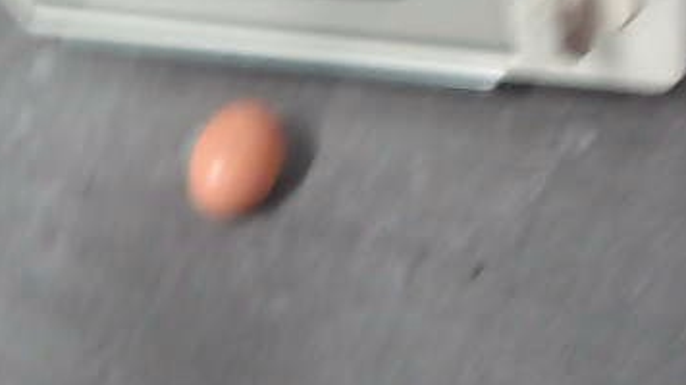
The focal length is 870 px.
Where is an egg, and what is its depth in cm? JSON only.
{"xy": [237, 154], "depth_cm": 40.2}
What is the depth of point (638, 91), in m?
0.38
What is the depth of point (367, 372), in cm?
35.4
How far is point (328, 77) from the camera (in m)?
0.45
